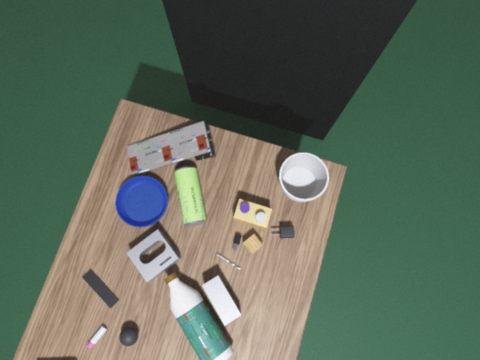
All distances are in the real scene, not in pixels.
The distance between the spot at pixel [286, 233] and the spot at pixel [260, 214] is 85 millimetres.
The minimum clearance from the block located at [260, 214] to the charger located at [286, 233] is 13 millimetres.
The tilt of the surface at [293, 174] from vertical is 89°.
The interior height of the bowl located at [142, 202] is 25 millimetres.
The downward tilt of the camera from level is 77°.
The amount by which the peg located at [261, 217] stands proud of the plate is 19 millimetres.
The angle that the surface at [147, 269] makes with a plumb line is 89°.
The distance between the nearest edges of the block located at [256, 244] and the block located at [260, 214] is 19 millimetres.
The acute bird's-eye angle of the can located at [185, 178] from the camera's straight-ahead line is 12°.
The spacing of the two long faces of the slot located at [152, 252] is 29 millimetres.
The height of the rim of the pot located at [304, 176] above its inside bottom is 74 millimetres.
